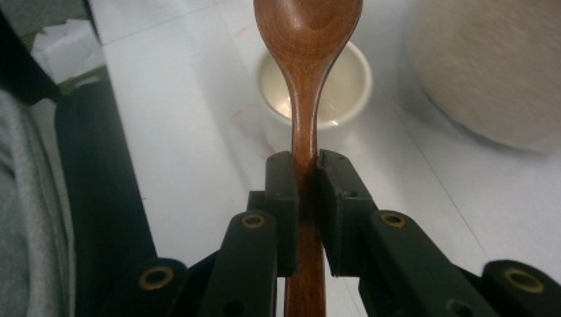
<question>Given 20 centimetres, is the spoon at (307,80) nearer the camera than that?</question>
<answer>yes</answer>
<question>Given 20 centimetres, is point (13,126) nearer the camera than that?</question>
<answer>no</answer>
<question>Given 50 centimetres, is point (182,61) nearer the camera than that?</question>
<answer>yes</answer>
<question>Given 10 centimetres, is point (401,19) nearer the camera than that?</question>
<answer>no</answer>
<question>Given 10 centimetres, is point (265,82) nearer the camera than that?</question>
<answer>no</answer>
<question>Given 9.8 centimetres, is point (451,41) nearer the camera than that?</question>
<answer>no</answer>
